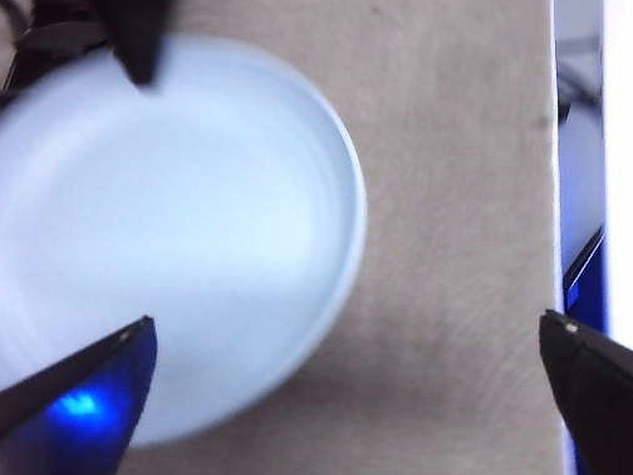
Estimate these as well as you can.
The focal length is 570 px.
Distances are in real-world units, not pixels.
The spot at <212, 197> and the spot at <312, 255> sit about 5.7 centimetres from each other.
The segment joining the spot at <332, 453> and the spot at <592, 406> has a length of 26.0 centimetres.
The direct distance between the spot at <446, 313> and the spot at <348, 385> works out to 7.3 centimetres.
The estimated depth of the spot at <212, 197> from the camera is 27.6 centimetres.
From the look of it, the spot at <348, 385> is 34.6 centimetres from the camera.
